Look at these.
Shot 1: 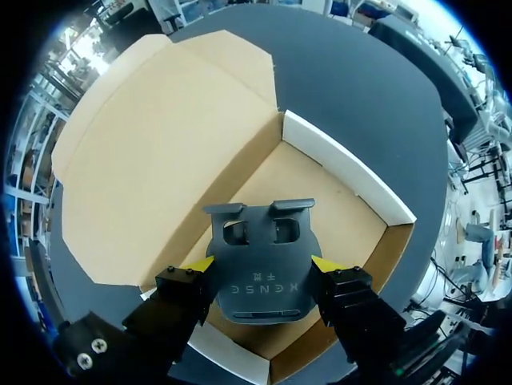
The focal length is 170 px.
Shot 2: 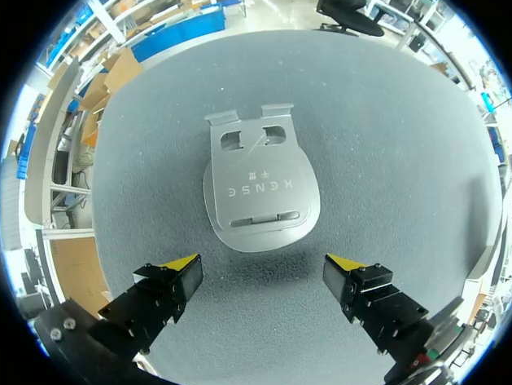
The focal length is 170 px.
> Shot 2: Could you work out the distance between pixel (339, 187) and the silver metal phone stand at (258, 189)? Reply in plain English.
I get 67 millimeters.
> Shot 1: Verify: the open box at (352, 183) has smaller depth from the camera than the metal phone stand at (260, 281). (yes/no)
No
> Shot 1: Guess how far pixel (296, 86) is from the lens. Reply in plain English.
Looks like 174 millimeters.
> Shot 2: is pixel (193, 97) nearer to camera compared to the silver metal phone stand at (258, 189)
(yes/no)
No
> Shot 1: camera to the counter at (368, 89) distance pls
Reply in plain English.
Close to 172 millimeters.
